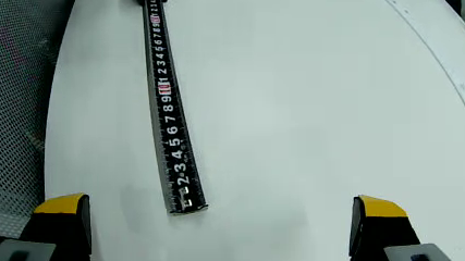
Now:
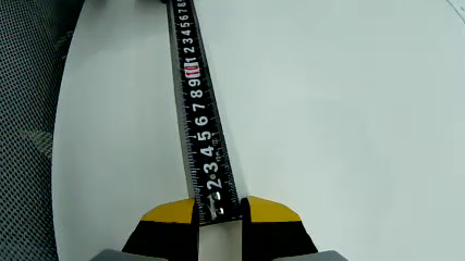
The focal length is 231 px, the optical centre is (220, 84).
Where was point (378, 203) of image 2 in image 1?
[318, 154]
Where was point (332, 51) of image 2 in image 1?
[275, 43]
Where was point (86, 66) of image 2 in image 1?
[79, 54]
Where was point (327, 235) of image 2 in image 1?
[275, 177]
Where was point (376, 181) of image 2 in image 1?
[313, 136]
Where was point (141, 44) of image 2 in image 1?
[125, 37]
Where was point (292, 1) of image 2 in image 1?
[245, 7]
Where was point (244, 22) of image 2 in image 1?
[206, 22]
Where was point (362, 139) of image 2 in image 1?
[298, 105]
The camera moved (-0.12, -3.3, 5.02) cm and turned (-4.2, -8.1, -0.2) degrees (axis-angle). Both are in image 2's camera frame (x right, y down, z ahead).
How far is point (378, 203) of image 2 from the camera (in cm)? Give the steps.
In image 1: (318, 154)
Lens distortion: too large to triangulate
Estimated depth: about 11.0 cm
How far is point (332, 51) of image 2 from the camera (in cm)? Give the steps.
In image 1: (275, 43)
Lens distortion: too large to triangulate
Estimated depth: about 16.9 cm
